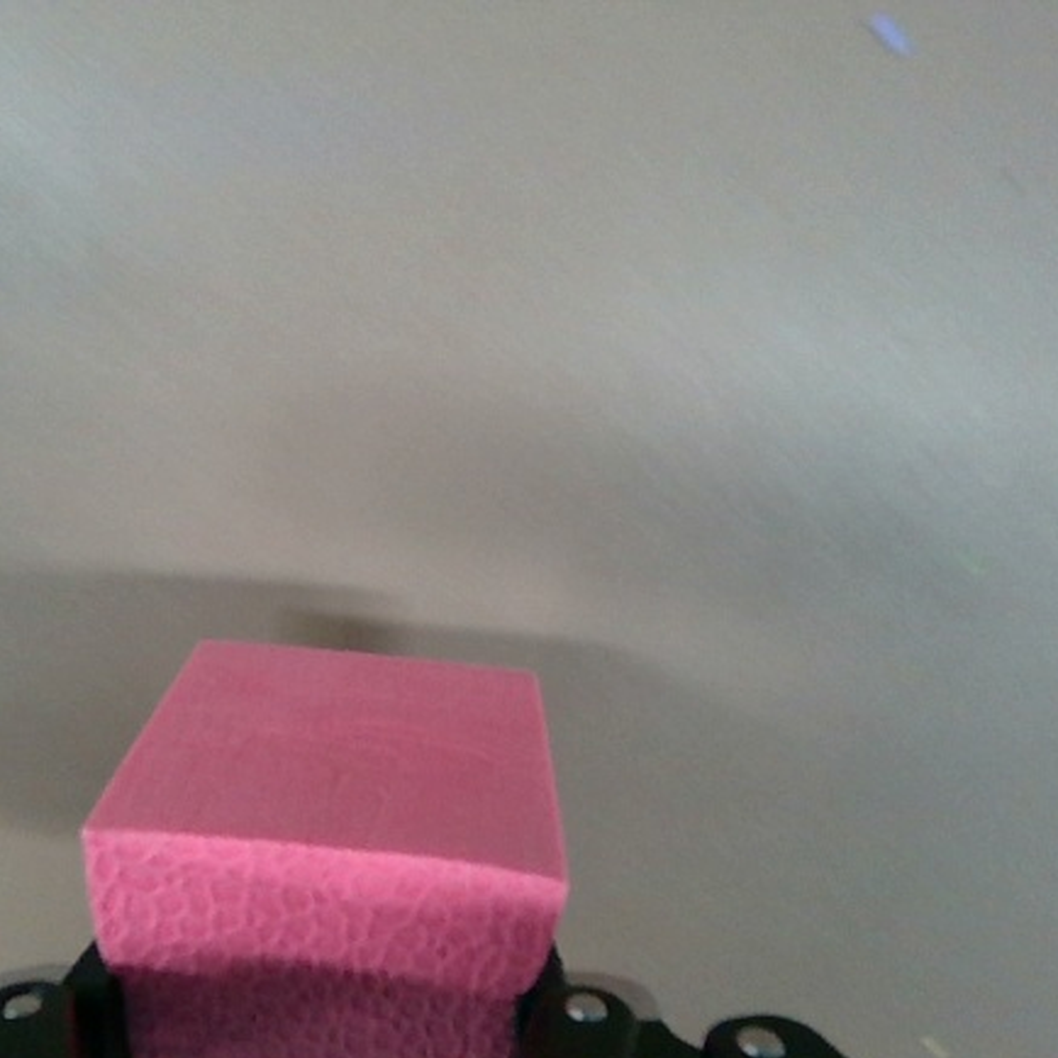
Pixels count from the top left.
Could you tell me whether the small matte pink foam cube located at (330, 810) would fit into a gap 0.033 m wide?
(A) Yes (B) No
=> B
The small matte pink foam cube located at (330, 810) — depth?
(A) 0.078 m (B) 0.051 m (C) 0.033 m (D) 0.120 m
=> D
